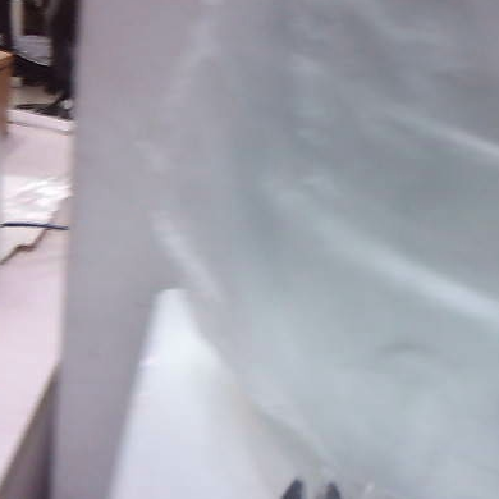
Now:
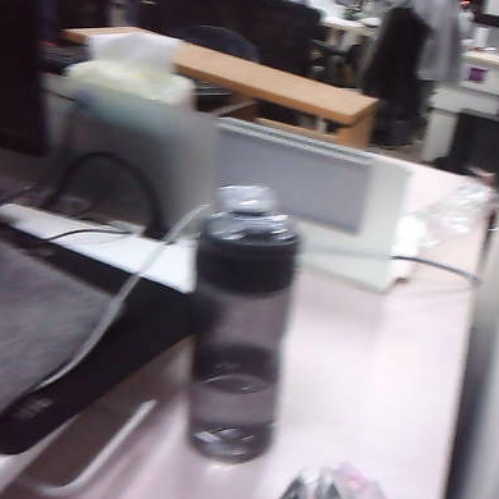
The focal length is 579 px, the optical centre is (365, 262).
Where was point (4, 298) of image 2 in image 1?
out of view
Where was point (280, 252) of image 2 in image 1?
out of view
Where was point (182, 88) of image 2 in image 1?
out of view
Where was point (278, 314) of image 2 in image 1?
out of view
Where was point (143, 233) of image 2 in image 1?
out of view
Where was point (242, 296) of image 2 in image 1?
out of view
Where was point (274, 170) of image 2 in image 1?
out of view
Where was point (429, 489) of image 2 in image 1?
[3, 443]
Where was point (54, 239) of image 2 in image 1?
out of view
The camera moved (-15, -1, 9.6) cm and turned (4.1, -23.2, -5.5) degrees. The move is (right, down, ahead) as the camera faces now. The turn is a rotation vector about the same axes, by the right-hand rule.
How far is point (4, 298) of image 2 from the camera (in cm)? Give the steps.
Same point in image 1: out of view, so can't triangulate
Depth: about 43.8 cm
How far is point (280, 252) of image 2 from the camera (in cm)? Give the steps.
Same point in image 1: out of view, so can't triangulate
Depth: about 36.4 cm
